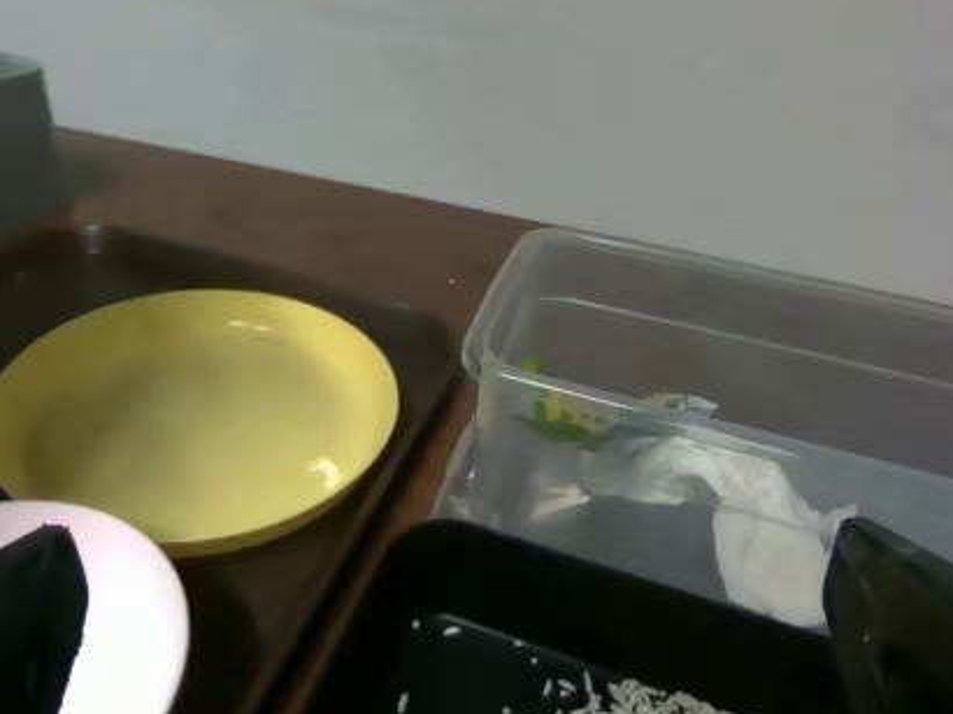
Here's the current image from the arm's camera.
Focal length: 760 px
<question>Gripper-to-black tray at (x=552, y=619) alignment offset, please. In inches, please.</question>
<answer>Slide 1.6 inches right and 5.6 inches down.</answer>
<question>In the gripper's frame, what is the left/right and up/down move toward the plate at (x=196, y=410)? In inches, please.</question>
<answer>The gripper should go 4.7 inches left and 4.9 inches down.</answer>
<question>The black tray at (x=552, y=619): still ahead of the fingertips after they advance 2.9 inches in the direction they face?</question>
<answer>Yep.</answer>
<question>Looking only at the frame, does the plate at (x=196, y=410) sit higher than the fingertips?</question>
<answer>Yep.</answer>
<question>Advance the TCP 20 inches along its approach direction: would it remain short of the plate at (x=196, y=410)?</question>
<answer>Nope.</answer>
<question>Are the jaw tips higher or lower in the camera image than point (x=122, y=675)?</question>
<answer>In the camera image, the jaw tips appear higher than point (x=122, y=675).</answer>
